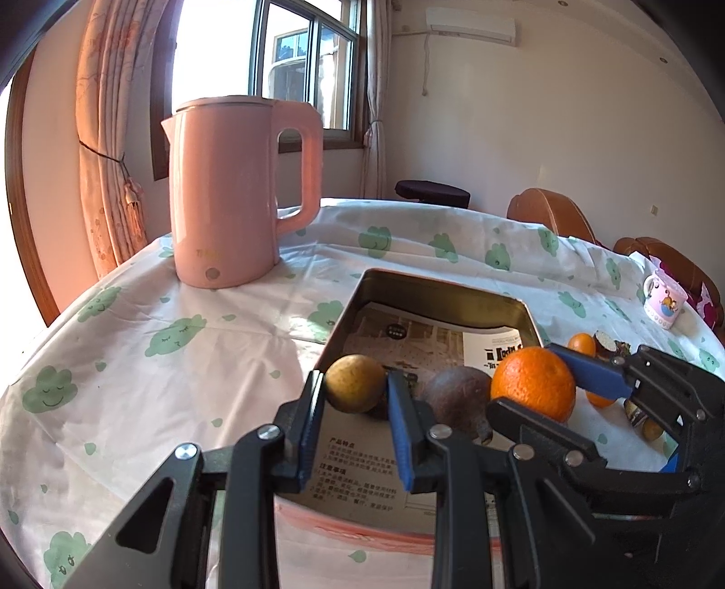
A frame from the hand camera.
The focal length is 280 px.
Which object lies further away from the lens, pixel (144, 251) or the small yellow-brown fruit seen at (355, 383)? pixel (144, 251)
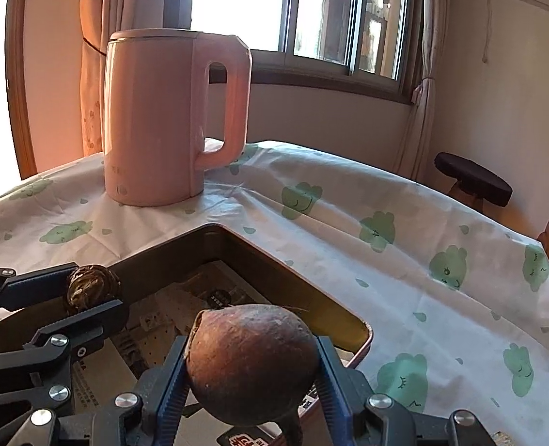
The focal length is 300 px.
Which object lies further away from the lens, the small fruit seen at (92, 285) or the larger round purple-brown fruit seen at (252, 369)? small fruit
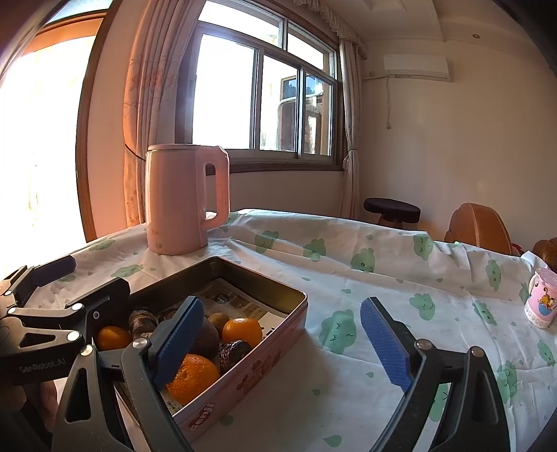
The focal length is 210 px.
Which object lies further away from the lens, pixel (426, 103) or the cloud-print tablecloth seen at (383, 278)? pixel (426, 103)
